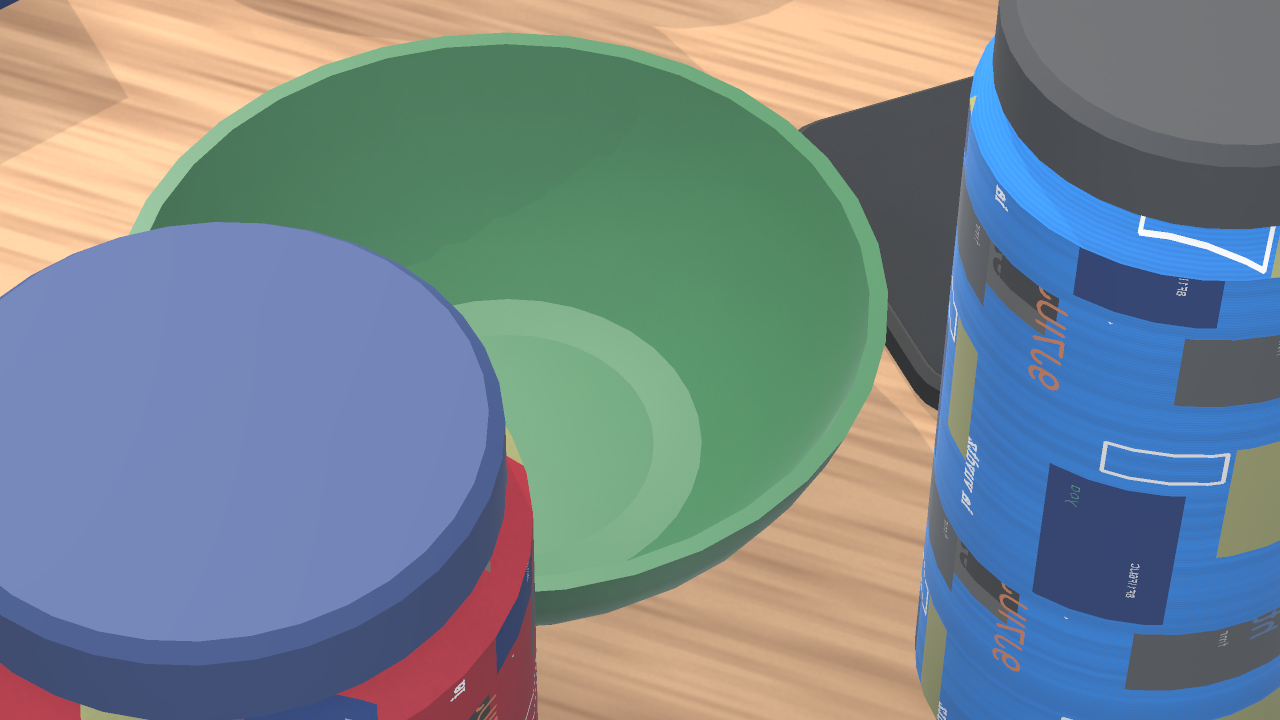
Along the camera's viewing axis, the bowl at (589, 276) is 0.625 meters out.
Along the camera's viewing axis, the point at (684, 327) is 0.616 meters out.
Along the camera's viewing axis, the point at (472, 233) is 0.626 meters out.
